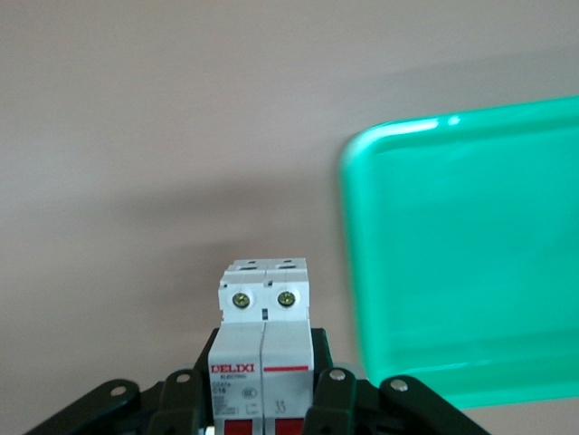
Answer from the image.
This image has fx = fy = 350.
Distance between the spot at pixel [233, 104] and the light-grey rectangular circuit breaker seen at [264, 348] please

Approx. 234 millimeters

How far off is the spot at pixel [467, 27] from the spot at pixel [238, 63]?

Approx. 195 millimeters

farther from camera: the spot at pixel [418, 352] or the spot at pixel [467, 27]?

The spot at pixel [418, 352]

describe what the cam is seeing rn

A black gripper holds a white Relix circuit breaker above a plain pale surface, with a shiny green tray off to the right.

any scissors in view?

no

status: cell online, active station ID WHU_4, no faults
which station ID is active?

WHU_4

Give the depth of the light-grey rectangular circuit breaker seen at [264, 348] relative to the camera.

Approx. 122 millimeters

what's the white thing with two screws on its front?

a circuit breaker

